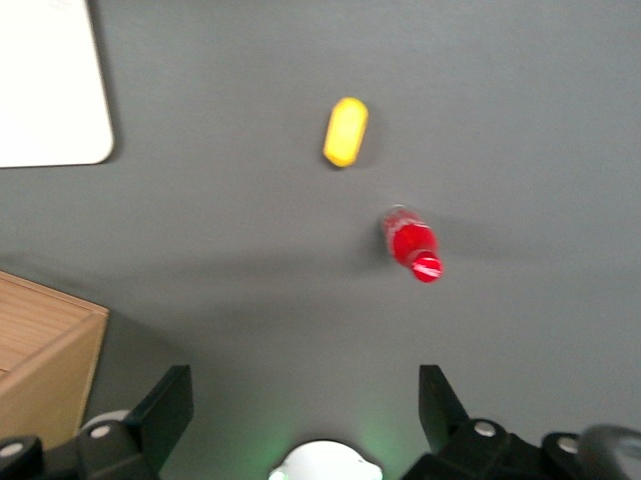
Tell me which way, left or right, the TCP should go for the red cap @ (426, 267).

Right.

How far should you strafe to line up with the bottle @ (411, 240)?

3.8 inches right.

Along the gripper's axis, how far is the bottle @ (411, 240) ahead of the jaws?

9.9 inches.

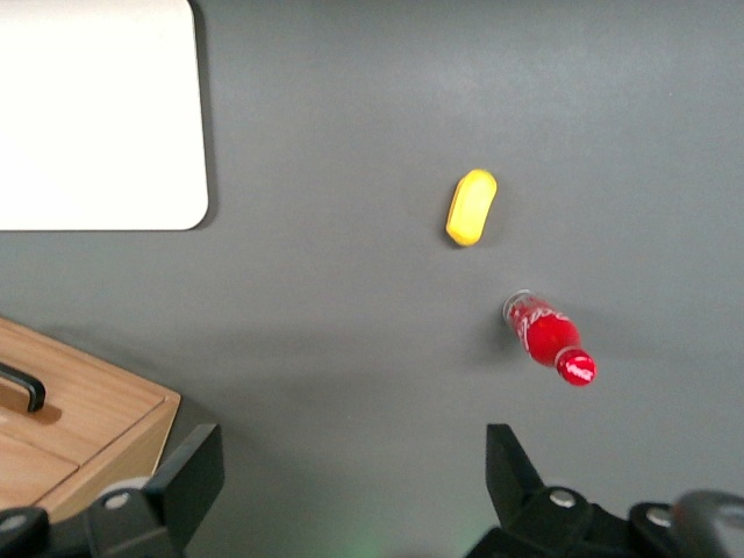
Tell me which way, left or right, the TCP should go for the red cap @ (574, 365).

Right.

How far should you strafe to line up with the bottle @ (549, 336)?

6.5 inches right.

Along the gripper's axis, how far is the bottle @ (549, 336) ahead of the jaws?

9.9 inches.

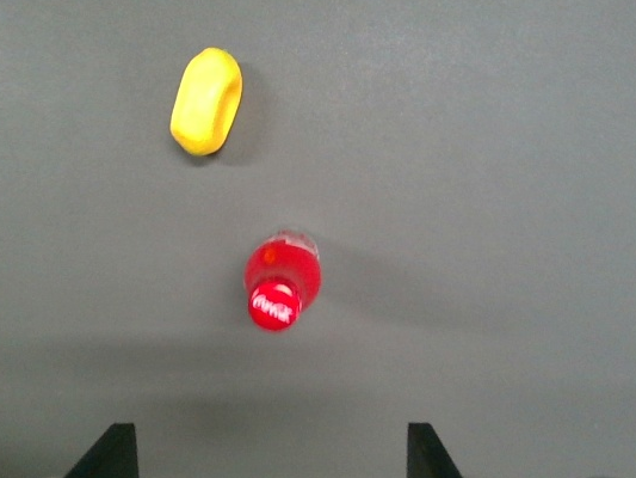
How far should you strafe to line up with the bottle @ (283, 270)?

0.1 inches right.

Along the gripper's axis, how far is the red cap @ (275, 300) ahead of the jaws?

3.2 inches.

